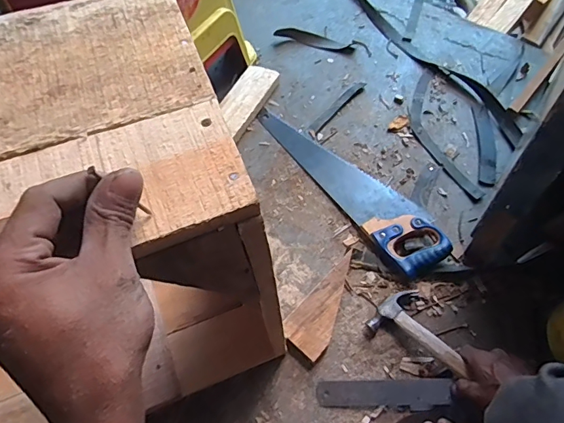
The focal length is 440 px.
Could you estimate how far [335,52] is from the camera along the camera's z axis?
1.008 meters

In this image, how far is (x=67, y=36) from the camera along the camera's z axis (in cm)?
36.1

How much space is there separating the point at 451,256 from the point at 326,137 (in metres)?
0.343

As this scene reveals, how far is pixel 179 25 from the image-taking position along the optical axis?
36.4 cm

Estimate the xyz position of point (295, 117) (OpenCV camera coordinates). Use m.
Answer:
(0.030, -0.200, 0.924)

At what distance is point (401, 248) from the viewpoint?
0.753 m

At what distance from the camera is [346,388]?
26.37 inches

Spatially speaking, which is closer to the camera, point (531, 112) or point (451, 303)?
point (451, 303)

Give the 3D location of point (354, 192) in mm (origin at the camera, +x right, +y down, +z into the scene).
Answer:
(138, -35, 814)

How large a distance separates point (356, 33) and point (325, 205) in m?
0.481

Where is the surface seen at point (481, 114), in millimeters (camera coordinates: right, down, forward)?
(430, -209, 898)

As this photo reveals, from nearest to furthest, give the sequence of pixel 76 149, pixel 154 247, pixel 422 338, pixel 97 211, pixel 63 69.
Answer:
pixel 97 211, pixel 154 247, pixel 76 149, pixel 63 69, pixel 422 338

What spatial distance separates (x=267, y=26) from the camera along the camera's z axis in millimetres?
1065

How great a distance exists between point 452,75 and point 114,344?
94.7 centimetres

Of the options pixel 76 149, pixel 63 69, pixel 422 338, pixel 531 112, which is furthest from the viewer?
pixel 531 112

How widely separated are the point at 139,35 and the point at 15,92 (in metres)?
0.099

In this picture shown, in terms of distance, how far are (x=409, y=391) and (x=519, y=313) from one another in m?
0.234

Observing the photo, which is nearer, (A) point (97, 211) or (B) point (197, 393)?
(A) point (97, 211)

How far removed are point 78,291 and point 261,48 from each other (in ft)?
2.977

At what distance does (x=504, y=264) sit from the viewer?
73.4cm

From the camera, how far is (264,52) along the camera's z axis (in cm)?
101.3

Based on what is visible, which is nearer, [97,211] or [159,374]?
[97,211]

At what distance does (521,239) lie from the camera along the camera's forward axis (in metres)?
0.757
